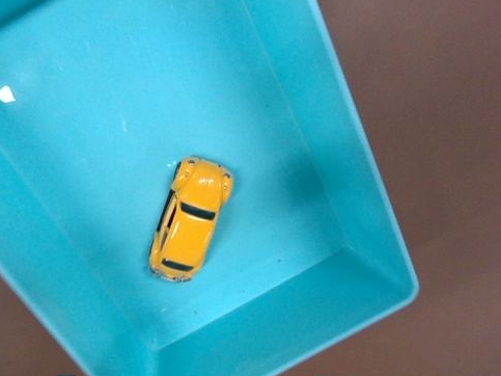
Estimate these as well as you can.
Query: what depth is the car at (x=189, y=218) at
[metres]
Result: The car at (x=189, y=218) sits about 0.322 m away.
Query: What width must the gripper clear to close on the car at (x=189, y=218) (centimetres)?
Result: Around 4.4 cm, I'd say.
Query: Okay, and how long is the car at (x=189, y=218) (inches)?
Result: That's around 4.2 in.
